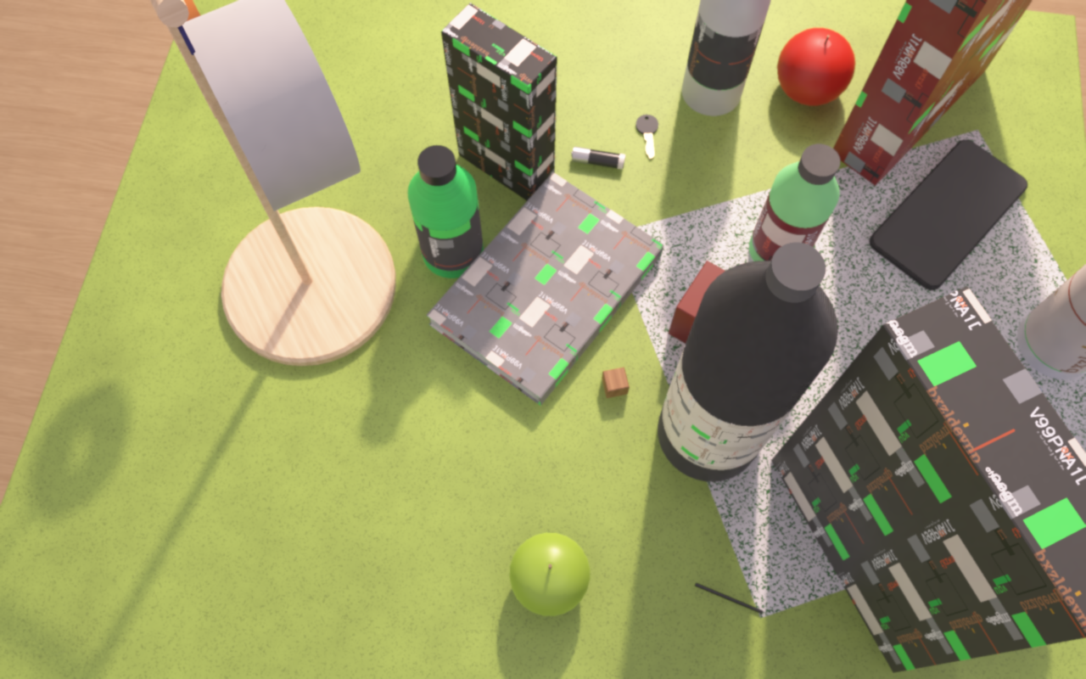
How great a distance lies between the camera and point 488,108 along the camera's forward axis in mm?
809

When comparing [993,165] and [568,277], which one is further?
[993,165]

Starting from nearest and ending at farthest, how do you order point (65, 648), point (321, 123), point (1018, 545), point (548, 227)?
point (321, 123)
point (1018, 545)
point (65, 648)
point (548, 227)

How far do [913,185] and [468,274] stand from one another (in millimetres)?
434

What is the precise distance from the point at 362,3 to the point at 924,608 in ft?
2.555

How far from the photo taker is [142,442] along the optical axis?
813 mm

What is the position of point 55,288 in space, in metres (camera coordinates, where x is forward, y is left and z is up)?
(1.588, 0.813, 0.084)

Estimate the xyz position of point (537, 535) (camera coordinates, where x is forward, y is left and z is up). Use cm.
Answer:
(74.1, 0.4, -15.3)

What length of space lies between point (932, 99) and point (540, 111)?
1.096 feet

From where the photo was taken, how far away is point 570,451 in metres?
0.810

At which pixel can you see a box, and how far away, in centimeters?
(501, 100), 78.4 centimeters

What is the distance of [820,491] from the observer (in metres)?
0.731

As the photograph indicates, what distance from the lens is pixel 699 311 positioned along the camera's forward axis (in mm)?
604

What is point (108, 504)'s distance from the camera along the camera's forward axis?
2.599 feet

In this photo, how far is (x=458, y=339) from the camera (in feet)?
2.743

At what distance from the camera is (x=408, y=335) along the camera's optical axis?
85.1 centimetres

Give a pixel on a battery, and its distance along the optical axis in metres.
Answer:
(598,157), 0.907 metres

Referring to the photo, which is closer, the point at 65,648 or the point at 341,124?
the point at 341,124

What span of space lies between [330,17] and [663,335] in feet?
1.593
